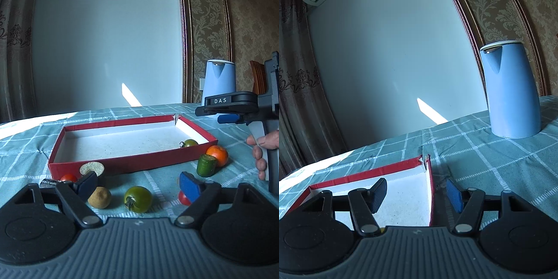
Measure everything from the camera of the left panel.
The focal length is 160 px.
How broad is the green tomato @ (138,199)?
3.3 cm
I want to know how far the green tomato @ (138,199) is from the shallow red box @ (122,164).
Roughly 8.1 cm.
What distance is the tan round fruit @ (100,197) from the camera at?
I'd say 17.6 cm.
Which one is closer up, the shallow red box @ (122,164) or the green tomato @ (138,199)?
The green tomato is in front.
